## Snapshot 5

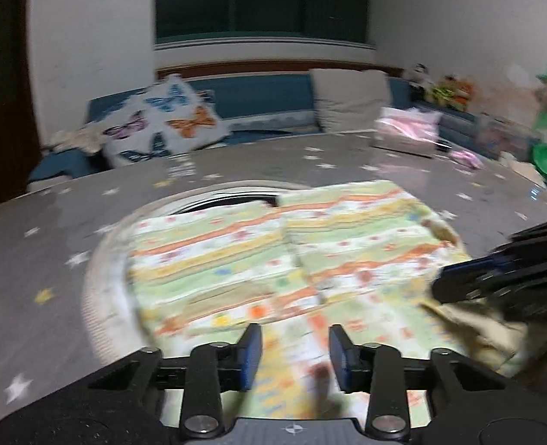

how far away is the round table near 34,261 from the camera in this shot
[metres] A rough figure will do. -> around 0.29 m
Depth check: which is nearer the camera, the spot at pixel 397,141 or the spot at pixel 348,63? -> the spot at pixel 397,141
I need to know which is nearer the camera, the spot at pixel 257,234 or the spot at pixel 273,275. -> the spot at pixel 273,275
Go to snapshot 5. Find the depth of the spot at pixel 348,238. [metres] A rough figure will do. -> around 0.32 m
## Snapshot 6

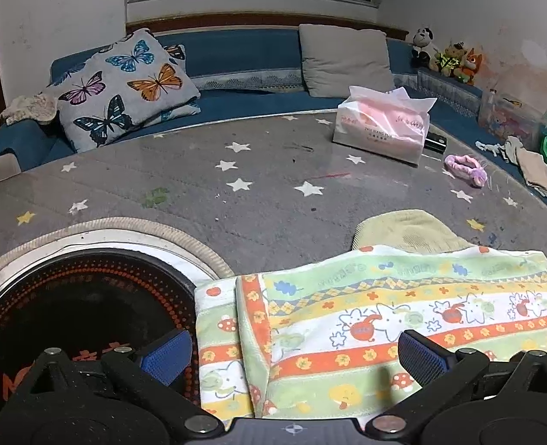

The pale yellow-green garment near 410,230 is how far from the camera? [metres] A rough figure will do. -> around 0.25 m
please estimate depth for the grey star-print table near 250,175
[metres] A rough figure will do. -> around 0.34 m
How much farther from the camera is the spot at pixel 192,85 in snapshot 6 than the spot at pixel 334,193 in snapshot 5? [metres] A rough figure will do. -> 0.96 m
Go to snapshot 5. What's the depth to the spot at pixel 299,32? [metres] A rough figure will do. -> around 2.56 m
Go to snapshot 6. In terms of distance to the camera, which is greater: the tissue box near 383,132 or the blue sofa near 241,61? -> the blue sofa
